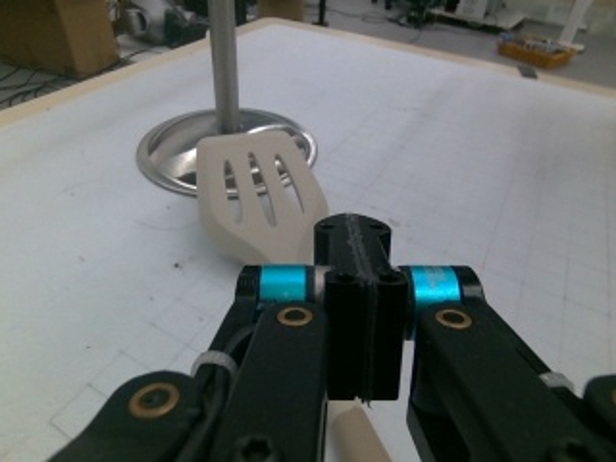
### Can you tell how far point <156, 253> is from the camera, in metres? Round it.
0.26 meters.

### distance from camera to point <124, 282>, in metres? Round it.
0.24 meters.

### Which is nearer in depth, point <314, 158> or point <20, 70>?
Point <314, 158>.

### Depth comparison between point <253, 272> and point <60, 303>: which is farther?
Point <60, 303>.

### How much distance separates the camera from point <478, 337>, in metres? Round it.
0.06 meters.

